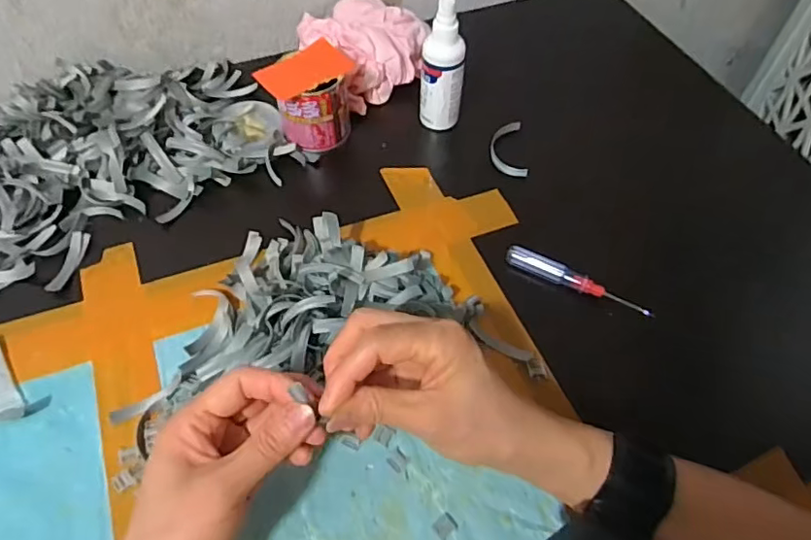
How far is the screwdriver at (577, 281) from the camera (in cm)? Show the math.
Opposite edges: (506, 254), (652, 315)
Real size across the line of sight ≈ 12.9 cm
Apparent size = √((652 - 506)² + (315 - 254)²) = 158 px
Focal length ≈ 560 px
Distance from the camera = focal length × real size / apparent size = 560 × 12.9 / 158 = 45.7 cm
